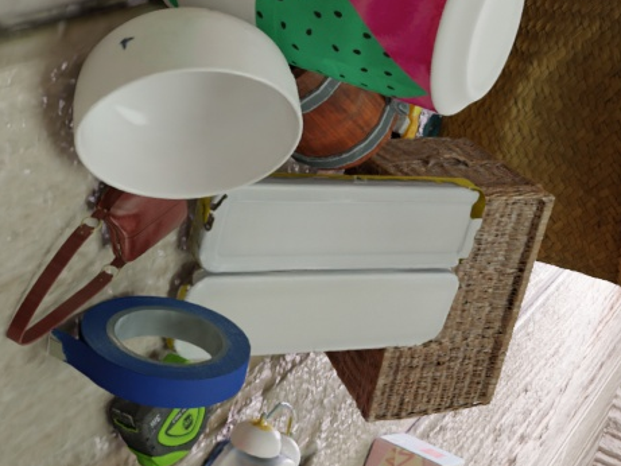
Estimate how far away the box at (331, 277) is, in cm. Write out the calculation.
Opposite edges: (191, 249), (472, 249)
Actual size ≈ 17.8 cm
Size in the image = 472 − 191 = 281 px
Focal length ≈ 1240 px
Distance = focal length × actual size ÷ size in the image = 1240 × 17.8 ÷ 281 = 78.5 cm
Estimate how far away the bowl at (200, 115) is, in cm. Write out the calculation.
Opposite edges: (72, 103), (298, 103)
Actual size ≈ 10.6 cm
Size in the image = 298 − 72 = 226 px
Distance = focal length × actual size ÷ size in the image = 1240 × 10.6 ÷ 226 = 58.2 cm
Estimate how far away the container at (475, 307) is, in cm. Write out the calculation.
Opposite edges: (434, 137), (434, 414)
Actual size ≈ 20.6 cm
Size in the image = 414 − 137 = 277 px
Distance = focal length × actual size ÷ size in the image = 1240 × 20.6 ÷ 277 = 92.2 cm
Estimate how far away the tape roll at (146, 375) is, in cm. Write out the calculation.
Opposite edges: (53, 334), (250, 356)
Actual size ≈ 10.4 cm
Size in the image = √((250 − 53)² + (356 − 334)²) = 198 px
Distance = focal length × actual size ÷ size in the image = 1240 × 10.4 ÷ 198 = 65.1 cm
